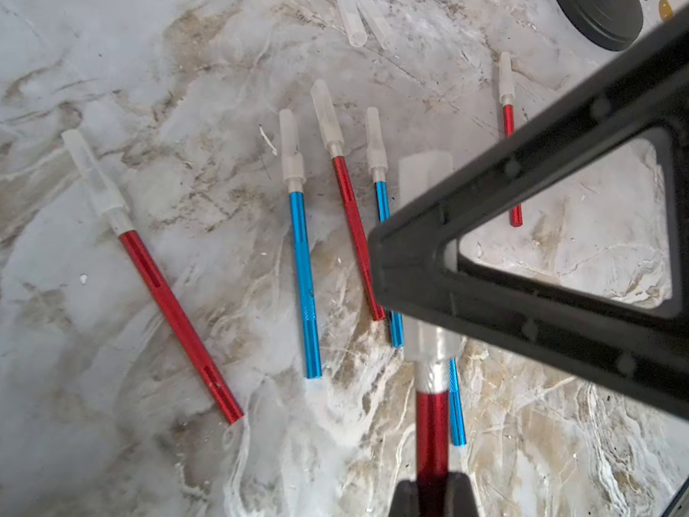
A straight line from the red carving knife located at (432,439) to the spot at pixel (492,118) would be 27.5 cm long.
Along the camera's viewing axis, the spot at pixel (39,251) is 20.3 cm out.
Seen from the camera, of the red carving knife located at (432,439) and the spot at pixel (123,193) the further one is the spot at pixel (123,193).
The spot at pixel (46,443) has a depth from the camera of 18.2 cm.
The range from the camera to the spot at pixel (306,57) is 27.3 cm.
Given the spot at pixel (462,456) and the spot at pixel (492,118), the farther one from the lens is the spot at pixel (492,118).
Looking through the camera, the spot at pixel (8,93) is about 22.2 cm away.
